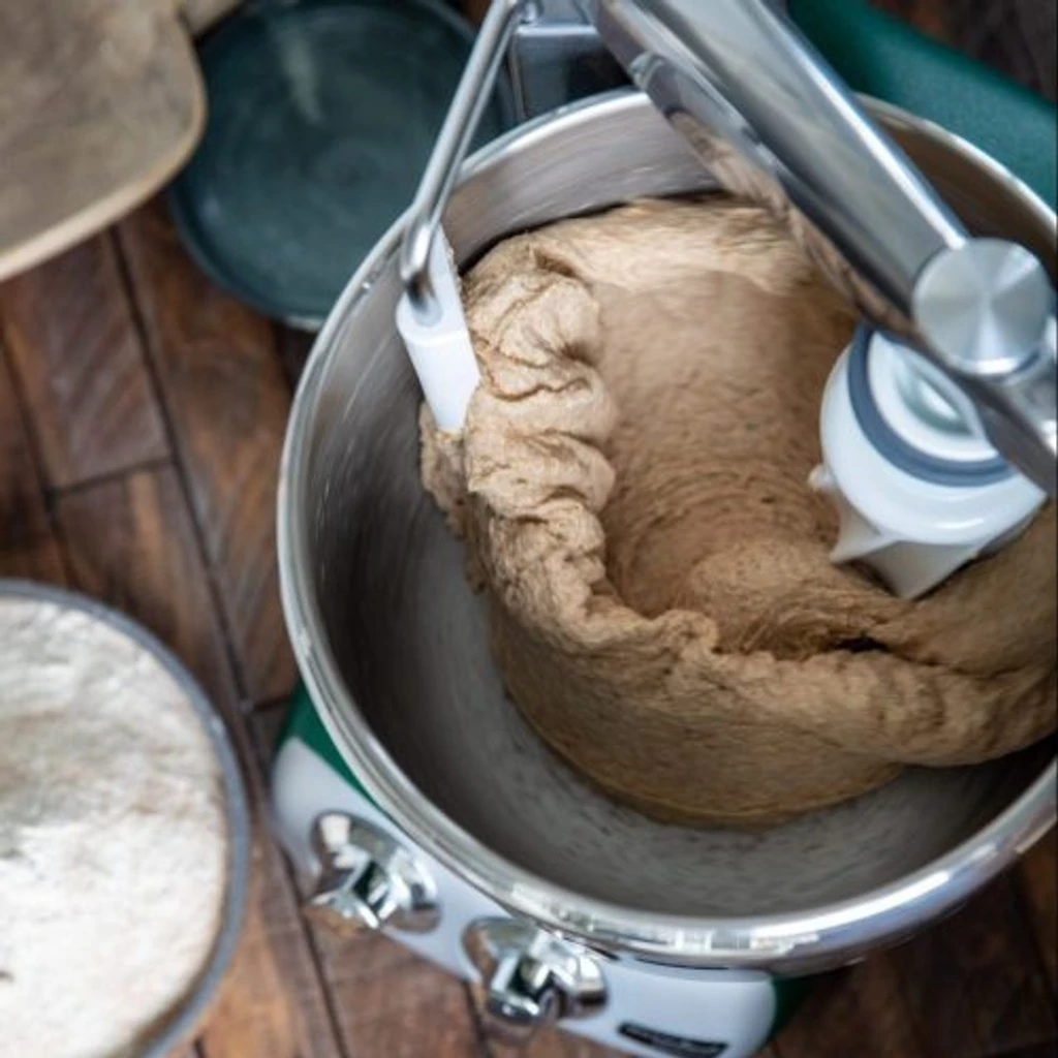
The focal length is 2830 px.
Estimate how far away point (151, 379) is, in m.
1.494
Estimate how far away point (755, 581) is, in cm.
103.7
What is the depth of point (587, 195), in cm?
101.2
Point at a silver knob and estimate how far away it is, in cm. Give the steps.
Location: (531, 977)
Edge pixels: (464, 941), (597, 1012)
Apparent span = sqrt((597 - 464)**2 + (1012 - 941)**2) = 151 px
Real span ~ 6.4 cm
Depth = focal length * real span / apparent span = 2830 * 6.4 / 151 = 119.9 cm
